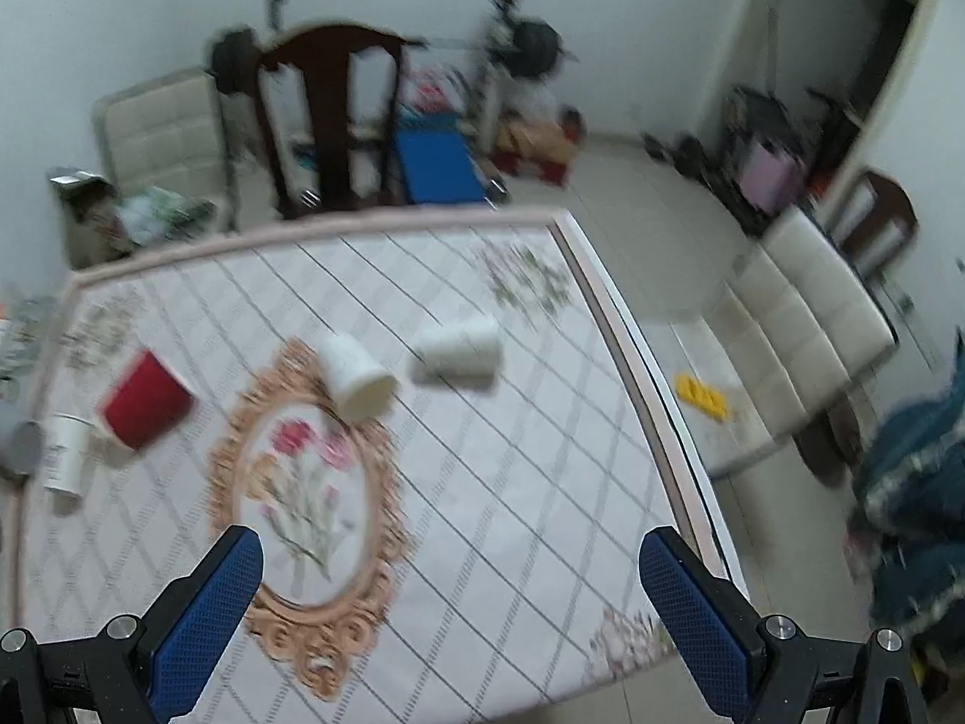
If the image were wrongly displayed as its mirror image, which way would one look from the red paper cup at x=151, y=400 to find the white paper cup at x=363, y=387, right or left?
Left

An arrow in the image starts at the red paper cup at x=151, y=400 and ends at the white paper cup at x=363, y=387. Ignoring vertical movement, which way does it point, right or left?
Right

